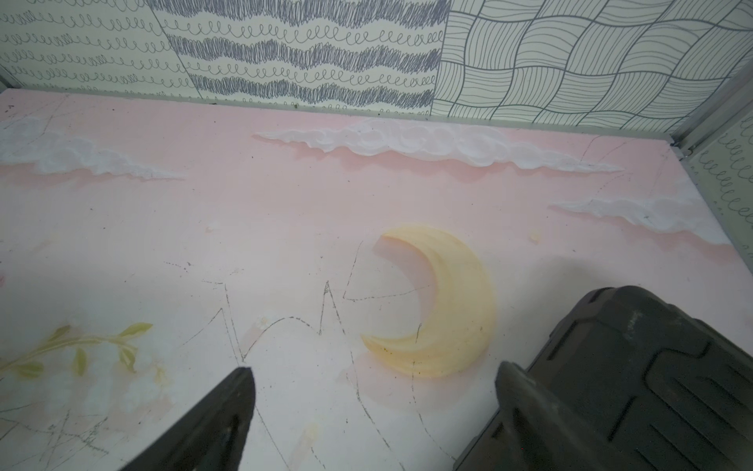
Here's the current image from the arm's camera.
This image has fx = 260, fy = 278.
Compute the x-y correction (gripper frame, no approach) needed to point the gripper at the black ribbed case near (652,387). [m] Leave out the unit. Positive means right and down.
+0.169, +0.064
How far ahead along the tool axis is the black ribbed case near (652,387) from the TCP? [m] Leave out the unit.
0.042
